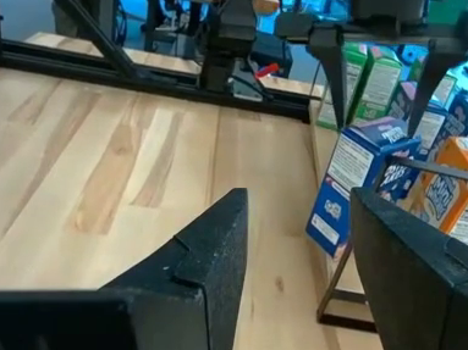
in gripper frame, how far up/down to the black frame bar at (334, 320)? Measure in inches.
Go 8.8in down.
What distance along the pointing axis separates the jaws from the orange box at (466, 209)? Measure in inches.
Something like 7.4in.
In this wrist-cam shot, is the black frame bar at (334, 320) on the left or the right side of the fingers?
Easy: right.
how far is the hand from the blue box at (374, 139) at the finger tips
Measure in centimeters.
The blue box at (374, 139) is 23.0cm away.
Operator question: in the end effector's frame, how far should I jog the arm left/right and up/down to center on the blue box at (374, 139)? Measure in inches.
Move the gripper 2.9in right and 2.3in down.
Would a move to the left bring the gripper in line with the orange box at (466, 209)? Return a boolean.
False
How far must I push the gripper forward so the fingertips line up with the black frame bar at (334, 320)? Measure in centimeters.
Looks like 18.5cm.
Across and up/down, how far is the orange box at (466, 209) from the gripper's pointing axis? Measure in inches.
Shift 5.9in right and 4.3in down.
